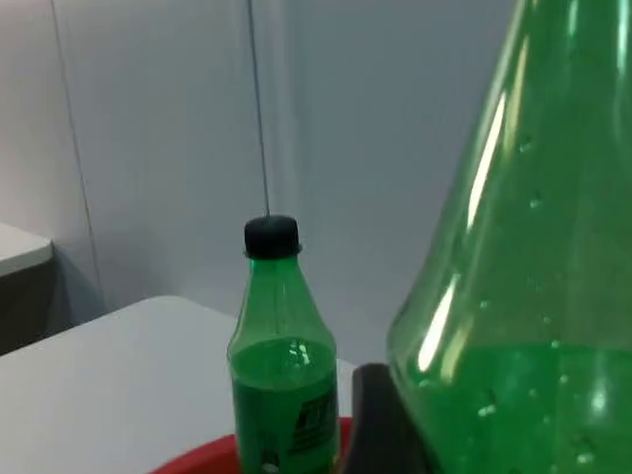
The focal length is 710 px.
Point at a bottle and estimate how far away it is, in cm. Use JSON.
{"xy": [281, 351], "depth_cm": 38.2}
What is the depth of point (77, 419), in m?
0.664
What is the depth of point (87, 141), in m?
1.002
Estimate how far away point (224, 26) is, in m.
0.728
